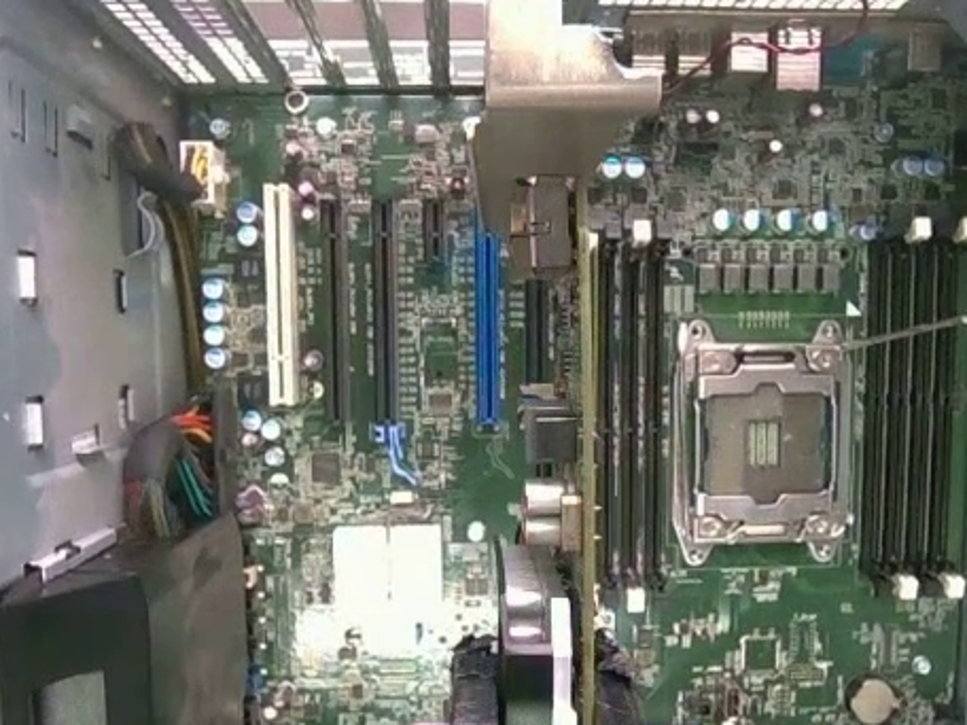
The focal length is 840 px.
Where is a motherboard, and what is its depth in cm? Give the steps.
Position in the image: (781, 232)
Edge pixels: (237, 402), (964, 399)
Apparent size = sqrt((964 - 237)**2 + (402 - 399)**2) = 727 px
Physical size ~ 30.4 cm
Distance = focal length * physical size / apparent size = 840 * 30.4 / 727 = 35.1 cm
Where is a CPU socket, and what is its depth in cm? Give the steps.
Position in the image: (762, 410)
Edge pixels: (761, 344), (761, 541)
Apparent size = 541 - 344 = 197 px
Physical size ~ 8.3 cm
Distance = focal length * physical size / apparent size = 840 * 8.3 / 197 = 35.4 cm
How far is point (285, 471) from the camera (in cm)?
34.3
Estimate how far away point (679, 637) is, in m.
0.358
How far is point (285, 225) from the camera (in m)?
0.324
